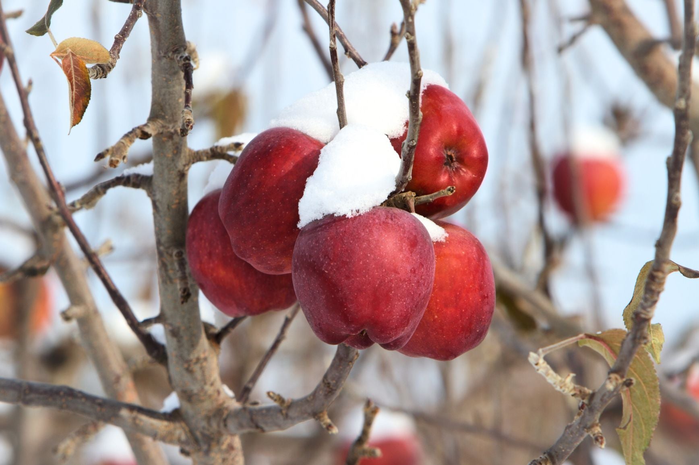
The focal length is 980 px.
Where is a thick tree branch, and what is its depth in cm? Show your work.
Location: (298, 405)
Edge pixels: (232, 433), (358, 355)
Apparent size = √((358 - 232)² + (433 - 355)²) = 148 px
Actual size ≈ 7.9 cm
Distance = focal length · actual size / apparent size = 980 · 7.9 / 148 = 52.3 cm
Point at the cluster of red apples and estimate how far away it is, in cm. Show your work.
Location: (352, 250)
Edge pixels: (187, 237), (484, 250)
Apparent size = √((484 - 187)² + (250 - 237)²) = 297 px
Actual size ≈ 15.1 cm
Distance = focal length · actual size / apparent size = 980 · 15.1 / 297 = 49.8 cm
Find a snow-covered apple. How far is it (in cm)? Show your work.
Location: (267, 197)
Edge pixels: (252, 264), (284, 127)
Apparent size = √((284 - 252)² + (264 - 127)²) = 141 px
Actual size ≈ 7.1 cm
Distance = focal length · actual size / apparent size = 980 · 7.1 / 141 = 49.3 cm
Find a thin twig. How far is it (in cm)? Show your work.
Location: (268, 355)
Edge pixels: (240, 402), (298, 304)
Apparent size = √((298 - 240)² + (402 - 304)²) = 114 px
Actual size ≈ 7.3 cm
Distance = focal length · actual size / apparent size = 980 · 7.3 / 114 = 62.8 cm
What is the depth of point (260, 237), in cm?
49.4
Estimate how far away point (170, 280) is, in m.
0.567
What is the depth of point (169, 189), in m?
0.548
